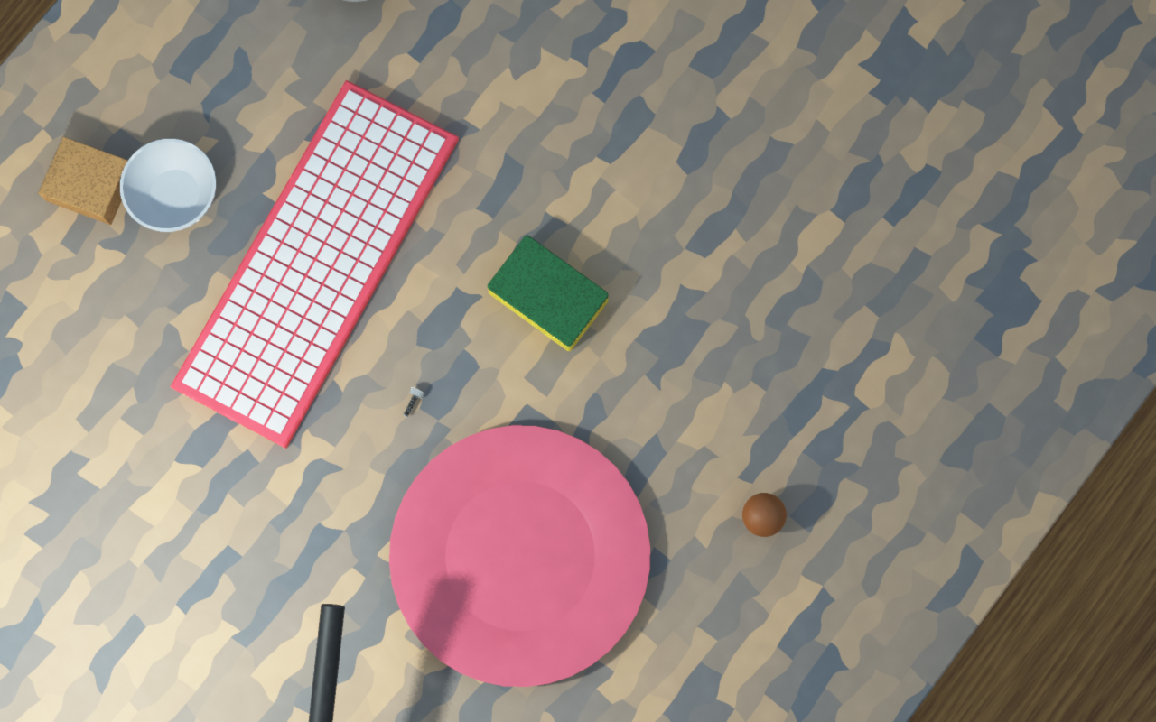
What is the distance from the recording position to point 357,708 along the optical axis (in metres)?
1.837

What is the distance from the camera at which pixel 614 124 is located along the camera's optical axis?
6.373 ft

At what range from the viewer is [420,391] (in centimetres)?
188.0

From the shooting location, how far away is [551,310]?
73.86 inches

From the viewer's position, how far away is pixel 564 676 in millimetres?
1826

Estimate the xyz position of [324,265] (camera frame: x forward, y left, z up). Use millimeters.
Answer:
(1900, 252, 95)

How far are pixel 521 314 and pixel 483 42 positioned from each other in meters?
0.293

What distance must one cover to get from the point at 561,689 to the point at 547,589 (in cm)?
9.7

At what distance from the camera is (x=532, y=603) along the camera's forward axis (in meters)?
1.850

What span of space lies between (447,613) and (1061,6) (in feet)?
2.884

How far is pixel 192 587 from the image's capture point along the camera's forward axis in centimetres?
186.0

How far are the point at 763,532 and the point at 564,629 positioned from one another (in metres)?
0.213

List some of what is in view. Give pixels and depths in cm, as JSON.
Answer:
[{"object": "plate", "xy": [519, 556], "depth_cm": 185.9}, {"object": "box", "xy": [84, 180], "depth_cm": 190.2}]

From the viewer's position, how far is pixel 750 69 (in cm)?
195.2

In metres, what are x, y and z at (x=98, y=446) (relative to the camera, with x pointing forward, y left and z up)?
(1.886, 0.474, -0.084)
